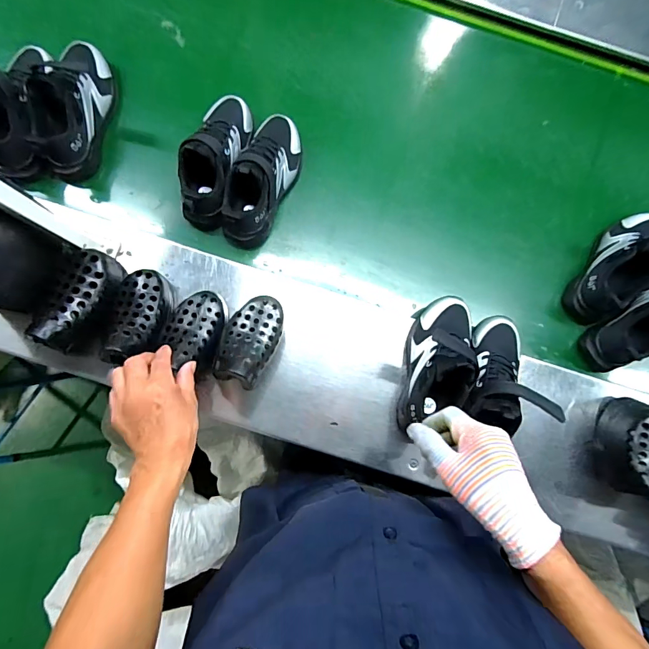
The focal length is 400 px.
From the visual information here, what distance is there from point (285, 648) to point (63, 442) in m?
1.329

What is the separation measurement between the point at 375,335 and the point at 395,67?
46.1 centimetres

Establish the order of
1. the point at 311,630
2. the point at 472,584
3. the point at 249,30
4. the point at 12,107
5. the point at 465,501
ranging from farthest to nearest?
1. the point at 249,30
2. the point at 12,107
3. the point at 465,501
4. the point at 472,584
5. the point at 311,630

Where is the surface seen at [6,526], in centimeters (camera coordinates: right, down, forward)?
(-118.5, 75.3, 147.8)

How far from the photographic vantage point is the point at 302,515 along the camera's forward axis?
384 millimetres

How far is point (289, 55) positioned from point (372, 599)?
30.84 inches

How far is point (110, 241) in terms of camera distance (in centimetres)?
61.5

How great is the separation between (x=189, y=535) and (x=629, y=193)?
1.174 metres

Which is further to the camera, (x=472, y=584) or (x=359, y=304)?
(x=359, y=304)

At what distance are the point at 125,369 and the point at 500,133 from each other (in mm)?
695

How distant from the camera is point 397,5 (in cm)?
70.0

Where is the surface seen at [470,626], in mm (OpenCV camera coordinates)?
(103, 213, 280)

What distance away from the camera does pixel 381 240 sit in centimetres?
66.6

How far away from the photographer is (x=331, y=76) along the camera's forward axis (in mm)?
684

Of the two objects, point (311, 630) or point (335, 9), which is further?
point (335, 9)

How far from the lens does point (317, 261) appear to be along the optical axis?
2.156 feet

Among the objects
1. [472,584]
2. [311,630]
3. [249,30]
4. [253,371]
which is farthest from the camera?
[249,30]

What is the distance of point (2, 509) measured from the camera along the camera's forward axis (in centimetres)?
146.6

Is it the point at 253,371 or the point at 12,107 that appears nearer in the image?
the point at 253,371

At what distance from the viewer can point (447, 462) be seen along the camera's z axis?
39.3 cm

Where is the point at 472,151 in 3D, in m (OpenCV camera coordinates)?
(0.256, -0.299, 0.683)

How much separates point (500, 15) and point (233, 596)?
93.5 centimetres

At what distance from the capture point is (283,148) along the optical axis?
61.7 cm
